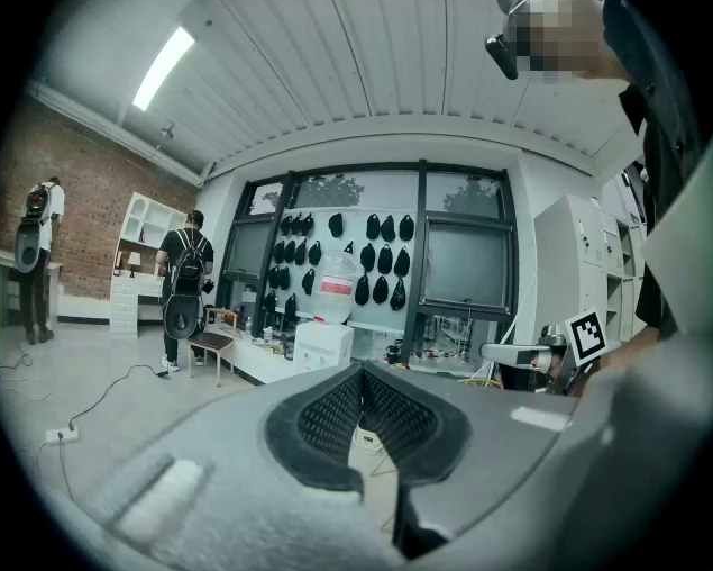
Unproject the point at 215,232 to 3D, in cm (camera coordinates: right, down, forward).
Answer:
(-203.8, -76.2, 197.4)

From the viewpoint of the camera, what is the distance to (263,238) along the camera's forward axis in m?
2.03

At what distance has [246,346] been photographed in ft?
5.07

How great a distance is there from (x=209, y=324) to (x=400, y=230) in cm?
263.0

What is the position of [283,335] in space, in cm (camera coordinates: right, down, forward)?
(-85.0, 58.4, 185.2)

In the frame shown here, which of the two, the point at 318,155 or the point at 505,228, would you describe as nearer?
the point at 505,228

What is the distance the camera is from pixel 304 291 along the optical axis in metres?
1.79

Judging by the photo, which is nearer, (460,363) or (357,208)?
(460,363)

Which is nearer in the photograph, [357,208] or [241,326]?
[357,208]

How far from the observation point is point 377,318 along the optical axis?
1592 mm

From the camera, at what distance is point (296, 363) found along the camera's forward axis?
99.2cm

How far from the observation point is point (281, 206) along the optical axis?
6.415ft

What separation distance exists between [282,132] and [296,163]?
46.9cm

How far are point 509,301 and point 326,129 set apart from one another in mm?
2615

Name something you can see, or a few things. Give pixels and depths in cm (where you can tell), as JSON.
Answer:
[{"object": "dispenser", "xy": [323, 342], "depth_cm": 95.1}, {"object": "backpack", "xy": [183, 284]}]

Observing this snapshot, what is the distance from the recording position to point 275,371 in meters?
1.40

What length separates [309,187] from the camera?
2.01 meters

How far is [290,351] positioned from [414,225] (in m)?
1.69
